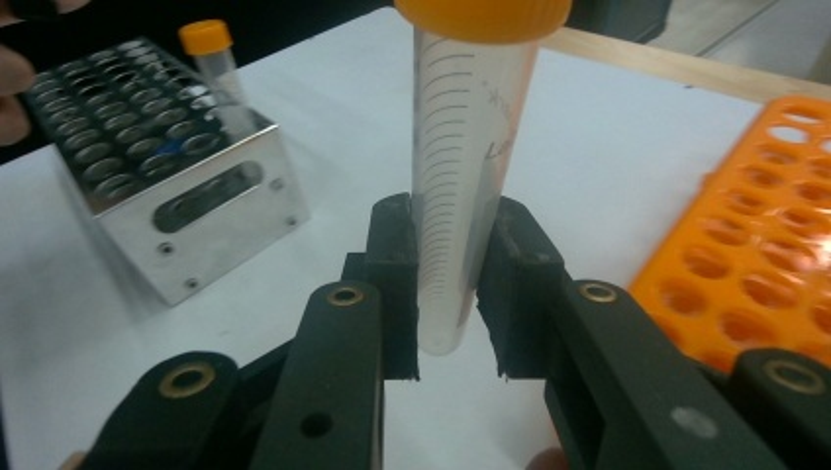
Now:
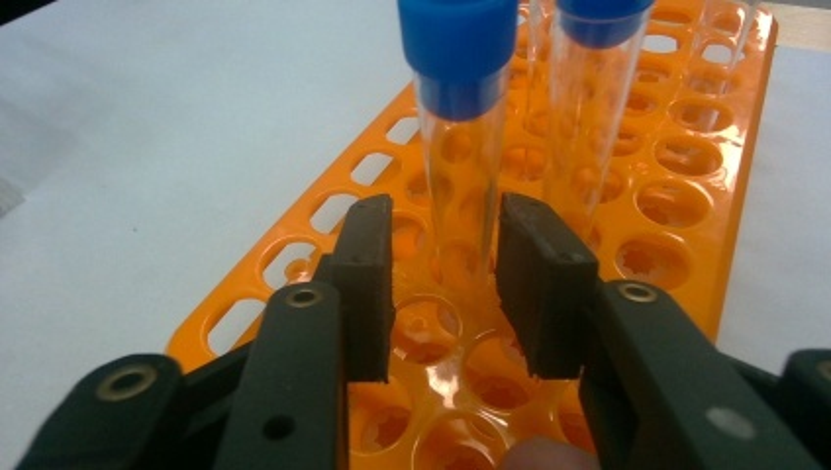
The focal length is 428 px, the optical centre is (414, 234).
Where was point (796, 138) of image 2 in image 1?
out of view
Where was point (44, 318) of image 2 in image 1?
hidden
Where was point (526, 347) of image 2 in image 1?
on the gripper
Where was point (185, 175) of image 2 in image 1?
hidden
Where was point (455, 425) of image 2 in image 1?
out of view
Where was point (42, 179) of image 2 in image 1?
[320, 200]
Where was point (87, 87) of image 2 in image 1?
[339, 123]
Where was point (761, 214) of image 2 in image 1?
out of view
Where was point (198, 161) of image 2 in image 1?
hidden
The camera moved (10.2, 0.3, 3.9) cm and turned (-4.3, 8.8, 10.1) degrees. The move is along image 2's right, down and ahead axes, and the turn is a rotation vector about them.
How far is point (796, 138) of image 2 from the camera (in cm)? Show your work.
In image 1: out of view, so can't triangulate
Depth ~ 20.1 cm
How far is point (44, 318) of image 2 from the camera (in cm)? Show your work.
In image 1: hidden, so can't triangulate
Depth ~ 18.7 cm
